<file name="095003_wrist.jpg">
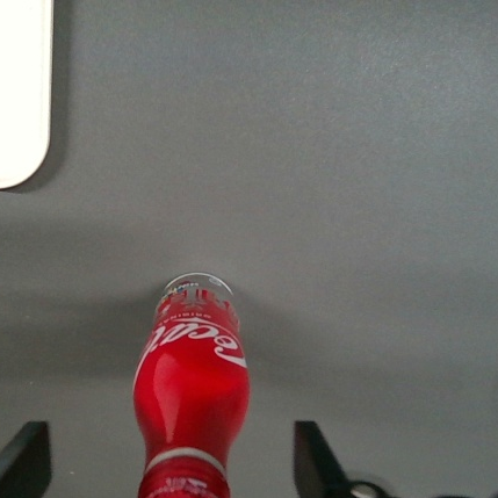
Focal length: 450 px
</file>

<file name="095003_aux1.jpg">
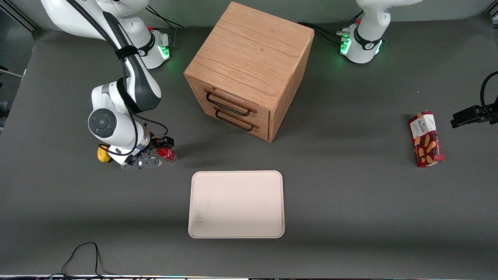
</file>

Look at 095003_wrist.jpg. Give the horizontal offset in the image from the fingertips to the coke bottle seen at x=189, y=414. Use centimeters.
0.8 right
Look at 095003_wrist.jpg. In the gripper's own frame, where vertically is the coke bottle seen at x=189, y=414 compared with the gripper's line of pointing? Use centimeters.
0.5 up
